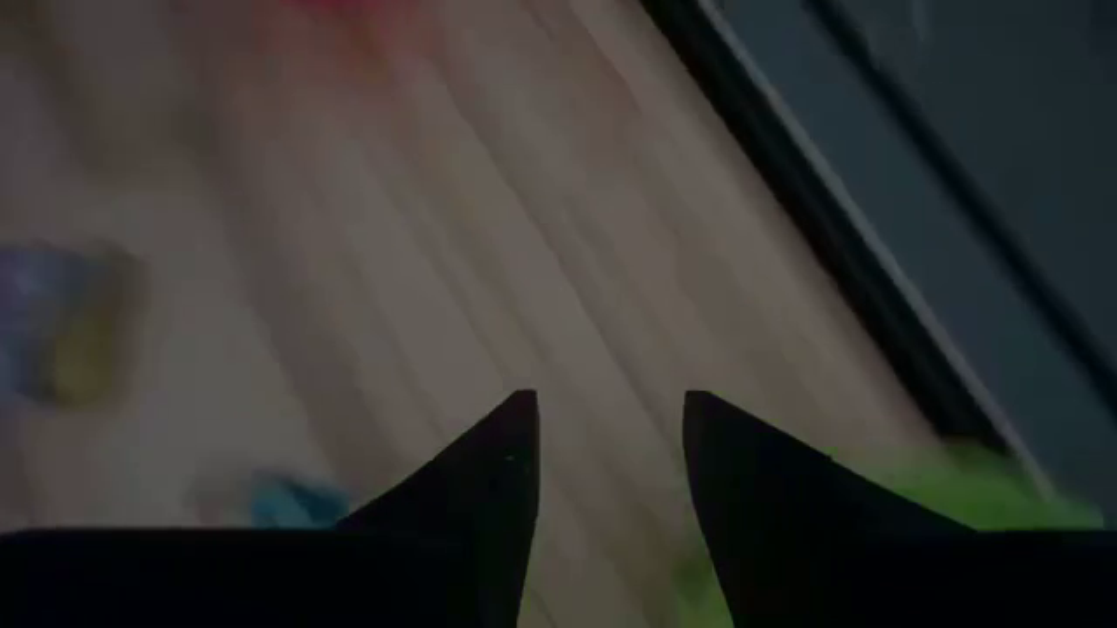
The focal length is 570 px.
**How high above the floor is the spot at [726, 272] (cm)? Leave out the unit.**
0.0

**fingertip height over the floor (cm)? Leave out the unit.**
17.4

